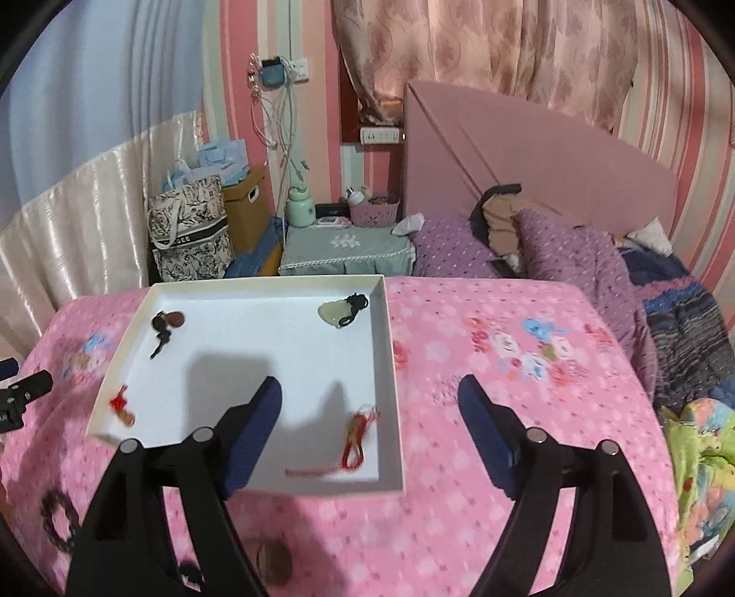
Distance of the point at 444,435 from the lens? A rough figure will do.

About 226mm.

Tell me the distance from the camera to the point at 533,126. A rough figure will do.

About 831mm.

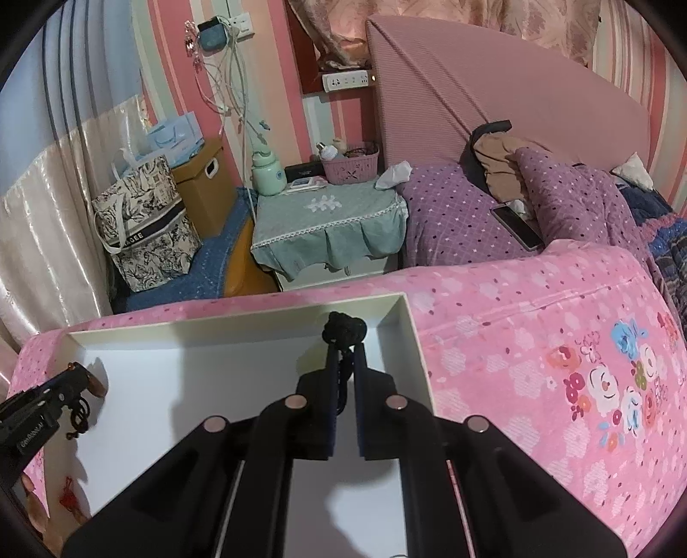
Distance of the point at 440,136 from the lens? A rough figure will do.

About 728mm.

Tell me the distance from the camera to the point at 159,304. A rough figure will do.

About 588mm.

